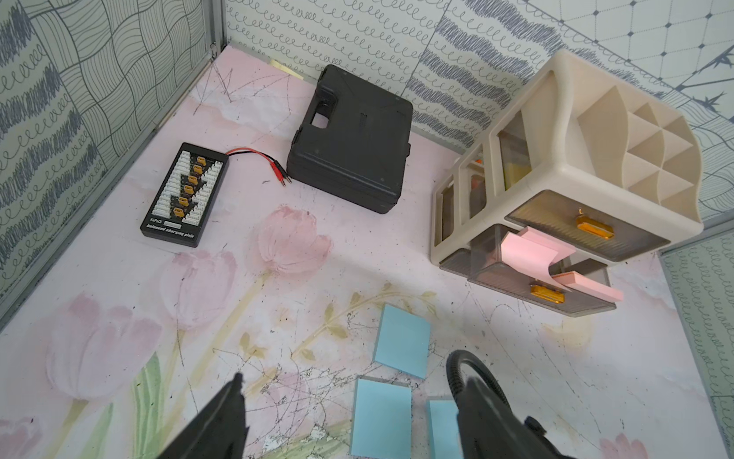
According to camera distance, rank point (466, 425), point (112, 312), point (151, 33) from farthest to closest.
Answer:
point (151, 33), point (112, 312), point (466, 425)

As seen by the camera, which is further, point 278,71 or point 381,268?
point 278,71

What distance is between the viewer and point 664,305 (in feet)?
2.288

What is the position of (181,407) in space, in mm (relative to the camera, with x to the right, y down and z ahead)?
(-202, 181, 313)

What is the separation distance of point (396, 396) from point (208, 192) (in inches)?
14.45

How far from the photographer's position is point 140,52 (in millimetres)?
414

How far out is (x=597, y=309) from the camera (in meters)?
0.423

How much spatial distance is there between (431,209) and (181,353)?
1.465ft

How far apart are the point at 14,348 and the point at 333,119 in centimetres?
46.5

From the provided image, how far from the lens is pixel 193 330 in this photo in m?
0.347

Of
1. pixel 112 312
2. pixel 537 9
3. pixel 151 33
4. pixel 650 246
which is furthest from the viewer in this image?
pixel 537 9

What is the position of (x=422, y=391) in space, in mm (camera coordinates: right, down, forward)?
(76, 211, 419)

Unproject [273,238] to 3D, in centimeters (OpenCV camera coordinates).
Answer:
(-14.0, 1.2, 43.3)

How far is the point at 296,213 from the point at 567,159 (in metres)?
0.356

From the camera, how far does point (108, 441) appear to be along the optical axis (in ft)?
0.922

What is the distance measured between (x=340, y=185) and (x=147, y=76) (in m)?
0.343

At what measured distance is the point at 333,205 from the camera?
49.7cm

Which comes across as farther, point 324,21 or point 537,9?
point 324,21

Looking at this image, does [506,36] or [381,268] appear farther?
[506,36]

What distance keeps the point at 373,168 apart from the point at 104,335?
0.396 meters

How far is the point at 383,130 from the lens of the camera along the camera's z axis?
52.3cm

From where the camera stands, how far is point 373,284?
18.18 inches

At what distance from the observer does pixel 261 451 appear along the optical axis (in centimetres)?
32.3
